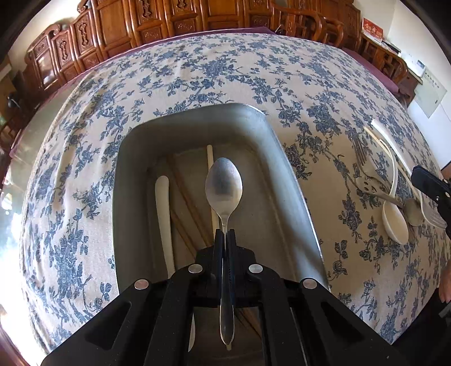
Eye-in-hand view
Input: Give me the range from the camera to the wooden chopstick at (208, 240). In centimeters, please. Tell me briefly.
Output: Maybe 14.1 cm.
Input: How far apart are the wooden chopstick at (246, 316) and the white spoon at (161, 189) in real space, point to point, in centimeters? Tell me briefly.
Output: Looks like 13.3 cm.
